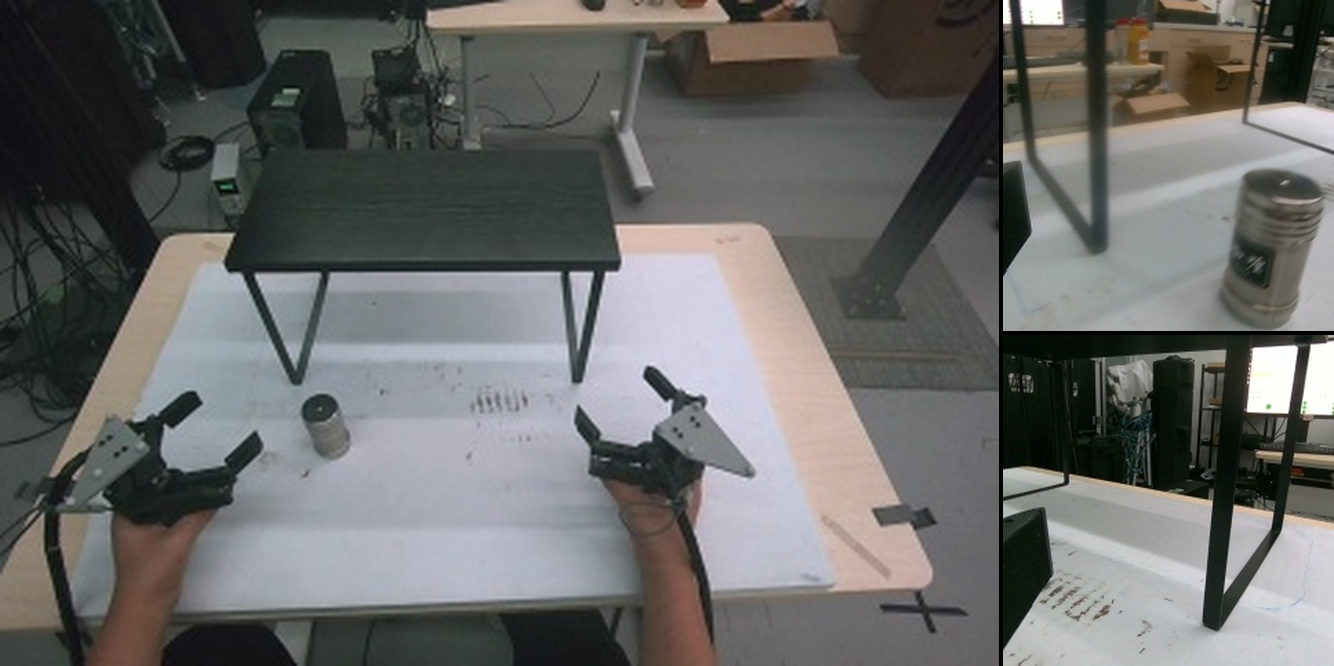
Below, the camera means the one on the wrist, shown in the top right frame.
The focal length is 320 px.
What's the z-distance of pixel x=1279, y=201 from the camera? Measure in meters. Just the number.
0.151
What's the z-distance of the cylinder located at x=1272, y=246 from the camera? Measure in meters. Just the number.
0.158
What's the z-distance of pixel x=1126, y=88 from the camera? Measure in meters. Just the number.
2.403
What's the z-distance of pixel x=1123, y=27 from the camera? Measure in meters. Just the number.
1.580
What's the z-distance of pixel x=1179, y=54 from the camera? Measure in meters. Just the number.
2.859
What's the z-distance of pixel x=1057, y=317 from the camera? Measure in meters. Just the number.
0.175
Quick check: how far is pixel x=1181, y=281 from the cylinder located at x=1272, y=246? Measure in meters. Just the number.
0.074
